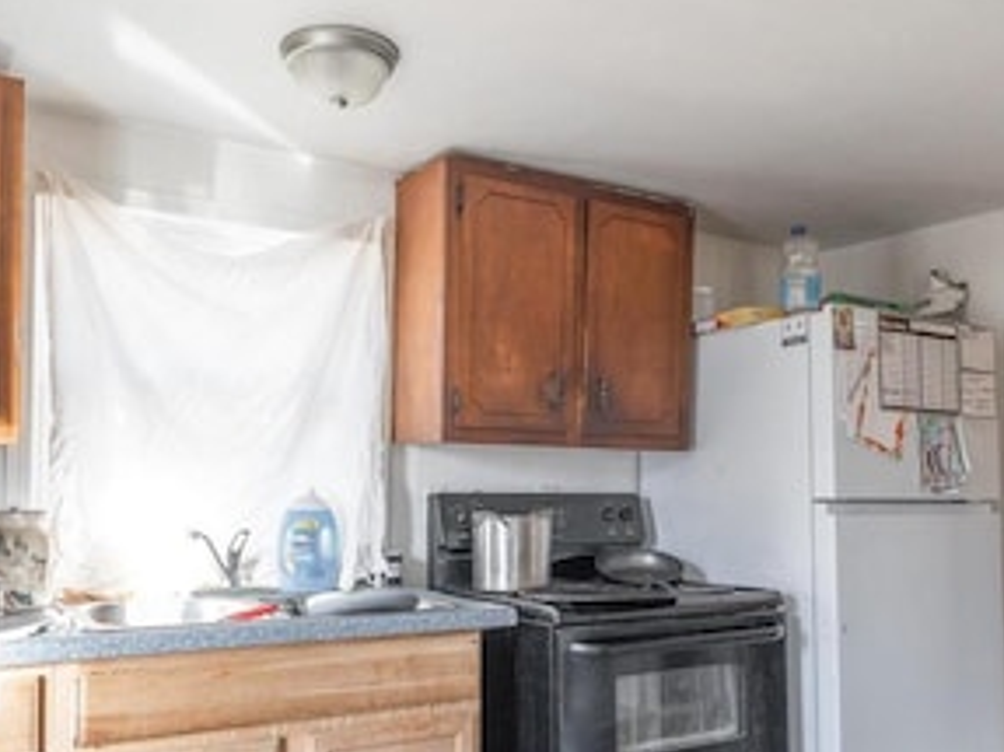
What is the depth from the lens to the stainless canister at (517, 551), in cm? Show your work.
Opposite edges: (512, 512), (512, 593)
Physical span across the line of sight: about 23.2 cm
Apparent span = 593 - 512 = 81 px
Focal length: about 950 px
Depth = focal length * physical span / apparent span = 950 * 23.2 / 81 = 272.1 cm
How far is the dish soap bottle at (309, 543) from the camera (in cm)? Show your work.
Opposite edges: (308, 490), (313, 594)
Physical span across the line of sight: about 27.5 cm
Apparent span = sqrt((313 - 308)^2 + (594 - 490)^2) = 104 px
Depth = focal length * physical span / apparent span = 950 * 27.5 / 104 = 251.2 cm
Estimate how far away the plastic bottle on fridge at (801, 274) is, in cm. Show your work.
Opposite edges: (801, 225), (801, 311)
Physical span across the line of sight: about 26.7 cm
Apparent span = 311 - 225 = 86 px
Depth = focal length * physical span / apparent span = 950 * 26.7 / 86 = 294.9 cm
